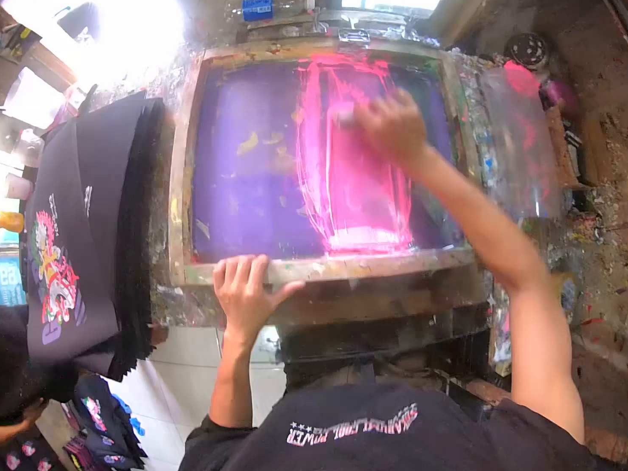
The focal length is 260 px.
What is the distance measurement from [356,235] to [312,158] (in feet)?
0.51

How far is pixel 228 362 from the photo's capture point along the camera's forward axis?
1.220ft

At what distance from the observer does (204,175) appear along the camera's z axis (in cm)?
43.3

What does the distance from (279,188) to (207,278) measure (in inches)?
7.50

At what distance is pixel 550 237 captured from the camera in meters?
0.45

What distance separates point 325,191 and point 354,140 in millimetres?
107

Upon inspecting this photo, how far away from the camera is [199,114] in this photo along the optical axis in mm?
434

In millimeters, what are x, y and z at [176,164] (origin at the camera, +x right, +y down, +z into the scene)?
(-238, -121, 396)

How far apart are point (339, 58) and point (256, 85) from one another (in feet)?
0.58

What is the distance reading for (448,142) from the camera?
18.00 inches

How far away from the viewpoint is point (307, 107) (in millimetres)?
444

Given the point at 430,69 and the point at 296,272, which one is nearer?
the point at 296,272

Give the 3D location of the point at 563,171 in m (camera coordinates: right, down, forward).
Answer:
(0.626, -0.166, 0.420)

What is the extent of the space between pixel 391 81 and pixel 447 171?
254mm

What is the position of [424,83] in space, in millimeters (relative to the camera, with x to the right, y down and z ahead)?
(225, -320, 446)

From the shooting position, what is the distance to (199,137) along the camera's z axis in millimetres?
437

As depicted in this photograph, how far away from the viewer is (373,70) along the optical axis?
0.45m

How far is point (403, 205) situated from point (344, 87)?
0.843ft

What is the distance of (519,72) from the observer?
43.2cm

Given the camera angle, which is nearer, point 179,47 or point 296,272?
point 296,272
